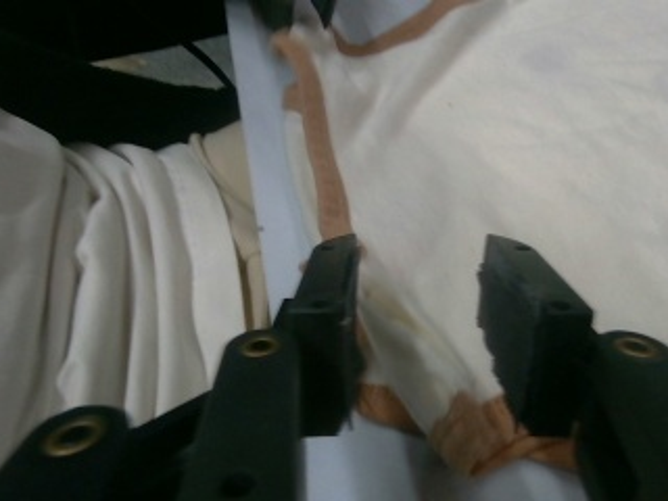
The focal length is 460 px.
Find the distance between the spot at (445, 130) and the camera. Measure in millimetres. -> 197
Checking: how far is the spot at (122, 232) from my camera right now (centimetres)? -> 22.2
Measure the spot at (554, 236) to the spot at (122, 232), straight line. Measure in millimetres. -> 190
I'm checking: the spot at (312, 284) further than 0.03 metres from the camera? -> Yes
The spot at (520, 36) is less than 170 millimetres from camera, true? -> No
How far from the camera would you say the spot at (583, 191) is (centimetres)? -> 16.3
